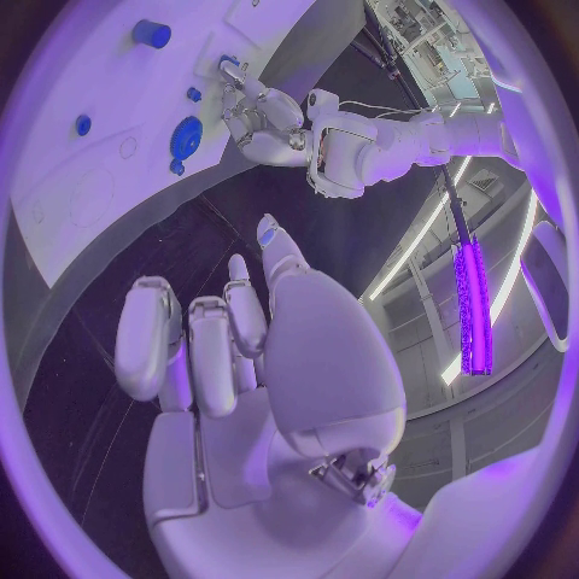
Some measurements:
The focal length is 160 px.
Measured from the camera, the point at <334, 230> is 110.4 cm away.
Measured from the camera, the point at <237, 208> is 100.3 cm away.
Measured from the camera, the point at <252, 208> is 102.1 cm away.
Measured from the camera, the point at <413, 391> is 188.6 cm away.
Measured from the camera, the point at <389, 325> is 260.7 cm away.
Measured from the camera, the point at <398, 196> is 97.9 cm away.
